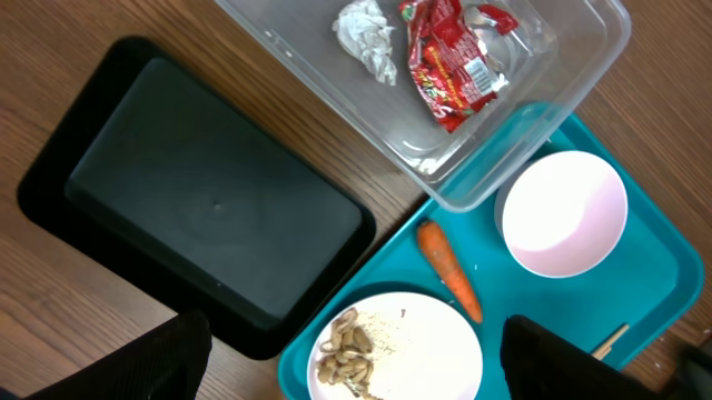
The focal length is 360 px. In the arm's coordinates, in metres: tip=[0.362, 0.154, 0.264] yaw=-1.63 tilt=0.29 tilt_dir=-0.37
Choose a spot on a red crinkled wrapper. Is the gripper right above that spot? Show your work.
Red crinkled wrapper: at (452, 61)
Where the gripper would land: (331, 187)
Offset right in the image ≈ 0.107 m
Offset up in the image ≈ 0.116 m
Image right, in the arm's axes = (cos(yaw), sin(yaw)) = (cos(-1.63), sin(-1.63)) = (-0.059, -0.998)
Image up, in the arm's axes = (-sin(yaw), cos(yaw)) = (0.998, -0.059)
Move = offset right * image right + offset up * image up = 0.107 * (-0.059, -0.998) + 0.116 * (0.998, -0.059) = (0.109, -0.114) m
Goal = tip + move = (0.362, 0.154) + (0.109, -0.114) = (0.471, 0.040) m
Length of the move = sqrt(0.109^2 + (-0.114)^2) = 0.158 m
Lined up (within 0.02 m)? 0.158 >= 0.02, so no
